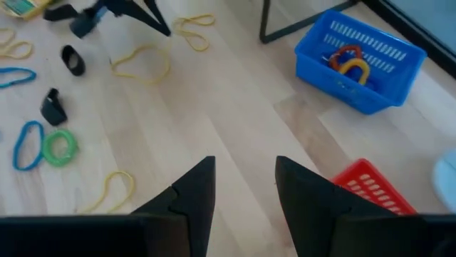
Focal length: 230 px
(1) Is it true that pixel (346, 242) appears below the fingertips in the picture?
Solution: Yes.
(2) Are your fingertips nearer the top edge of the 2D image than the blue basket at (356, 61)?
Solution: No.
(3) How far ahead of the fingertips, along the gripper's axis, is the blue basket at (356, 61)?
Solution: Projected onto the approach axis, the distance from the fingertips to the blue basket at (356, 61) comes to 25.5 centimeters.
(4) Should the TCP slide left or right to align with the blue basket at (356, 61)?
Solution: To line up with the blue basket at (356, 61), the gripper must shift right.
